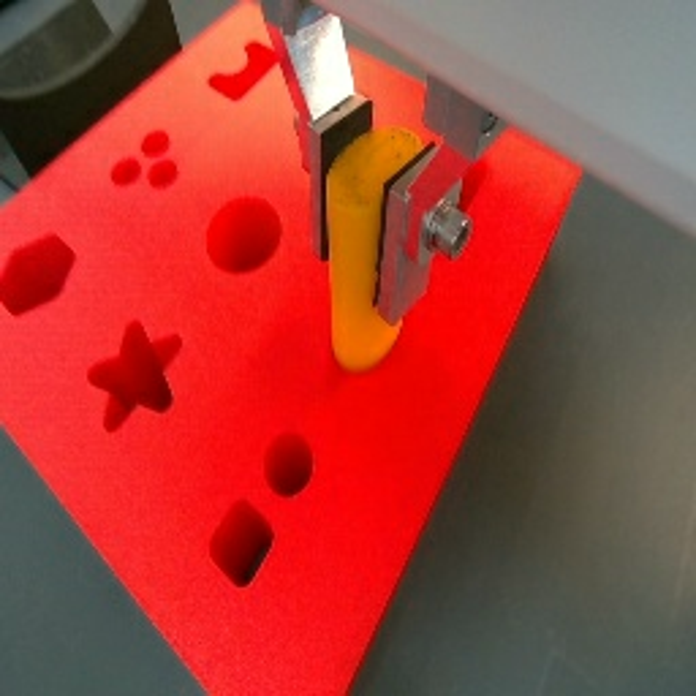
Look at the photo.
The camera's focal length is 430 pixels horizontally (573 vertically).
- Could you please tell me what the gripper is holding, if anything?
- The gripper is holding a yellow-orange peg with a rounded shape between its jaws.
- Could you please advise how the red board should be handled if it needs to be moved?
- Please hold it by its outer edges and keep it level, after making sure the gripper is clear of it.
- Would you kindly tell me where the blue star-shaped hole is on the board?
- The star-shaped hole is red, not blue.
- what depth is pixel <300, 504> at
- 147 mm
